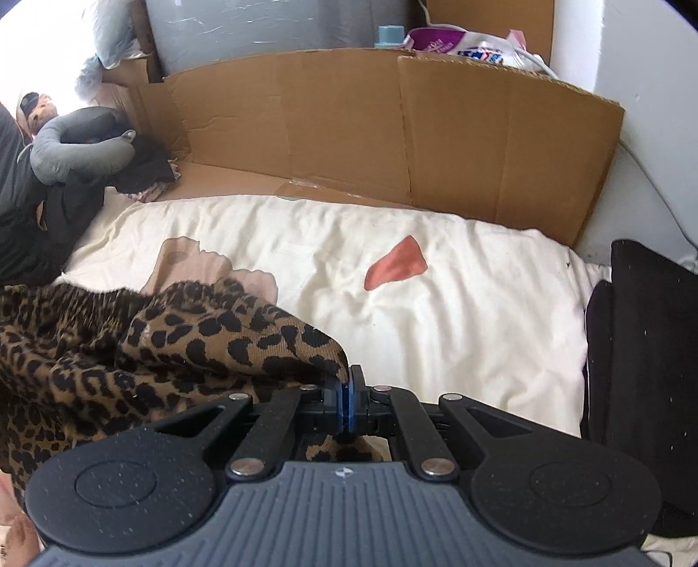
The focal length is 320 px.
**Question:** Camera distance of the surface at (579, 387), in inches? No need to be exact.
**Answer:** 9 in.

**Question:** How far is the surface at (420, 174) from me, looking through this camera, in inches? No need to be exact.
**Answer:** 15 in.

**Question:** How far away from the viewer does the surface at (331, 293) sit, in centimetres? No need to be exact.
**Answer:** 33 cm.

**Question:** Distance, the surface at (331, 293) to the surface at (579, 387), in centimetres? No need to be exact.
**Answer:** 26 cm.

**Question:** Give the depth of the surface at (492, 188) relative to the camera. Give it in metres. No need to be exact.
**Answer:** 0.34 m.

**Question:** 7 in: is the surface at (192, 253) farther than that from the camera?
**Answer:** Yes.

